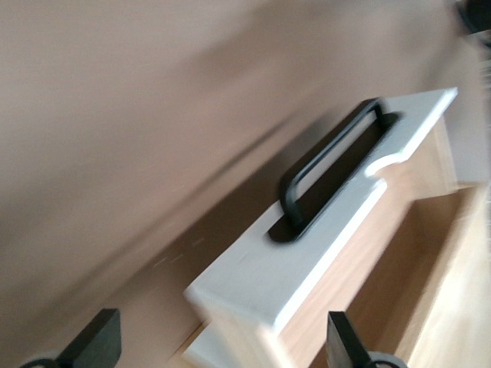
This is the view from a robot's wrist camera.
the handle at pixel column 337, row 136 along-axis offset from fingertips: 12 centimetres
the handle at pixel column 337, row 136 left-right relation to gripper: right
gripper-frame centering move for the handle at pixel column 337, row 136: right by 8 centimetres, then up by 9 centimetres
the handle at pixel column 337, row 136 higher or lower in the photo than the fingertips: higher
